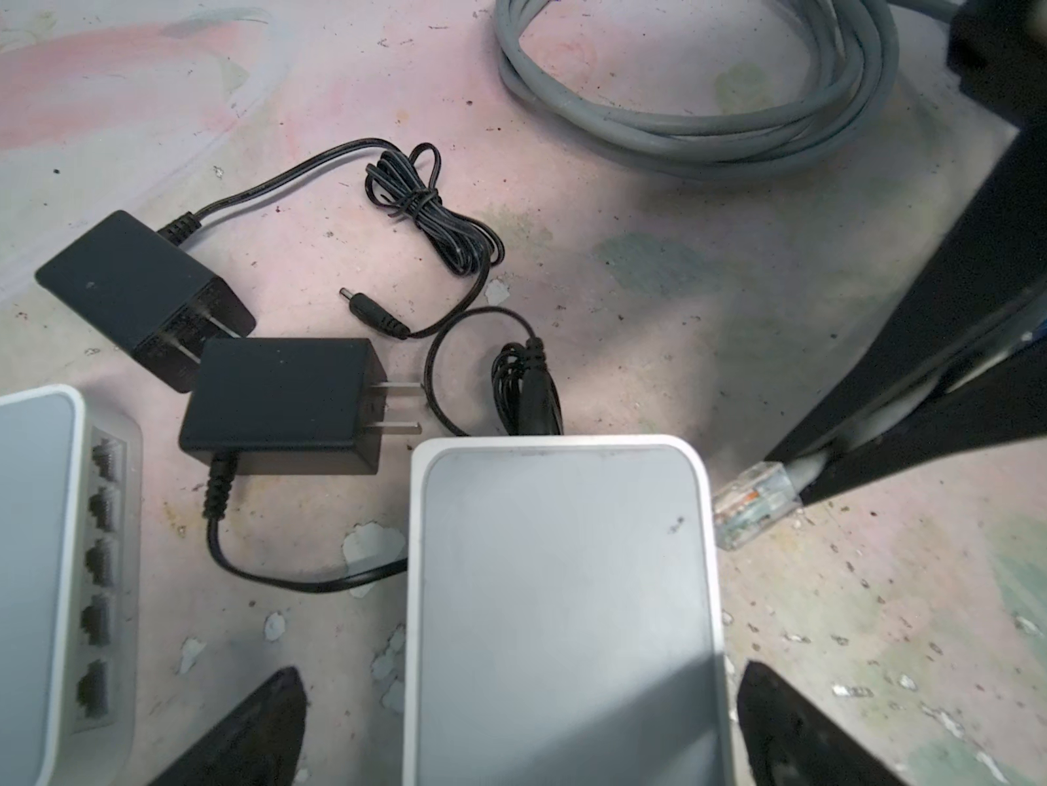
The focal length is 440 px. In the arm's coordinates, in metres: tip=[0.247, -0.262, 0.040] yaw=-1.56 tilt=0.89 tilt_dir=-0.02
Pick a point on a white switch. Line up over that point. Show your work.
White switch: pixel (565, 612)
Going straight down, the gripper lands at: (513, 685)
Error right in the picture ≈ 0.011 m
Error up in the picture ≈ 0.013 m
Picture right, in the arm's axes = (cos(yaw), sin(yaw)) = (cos(-1.56), sin(-1.56)) = (0.011, -1.000)
Picture up, in the arm's axes = (-sin(yaw), cos(yaw)) = (1.000, 0.011)
Move = error right × picture right + error up × picture up = 0.011 × (0.011, -1.000) + 0.013 × (1.000, 0.011) = (0.013, -0.011) m
Goal = tip + move = (0.247, -0.262) + (0.013, -0.011) = (0.260, -0.273) m
Length of the move = √(0.013² + (-0.011)²) = 0.017 m
Lined up to begin with (within 0.02 m)? 0.017 < 0.02, so yes
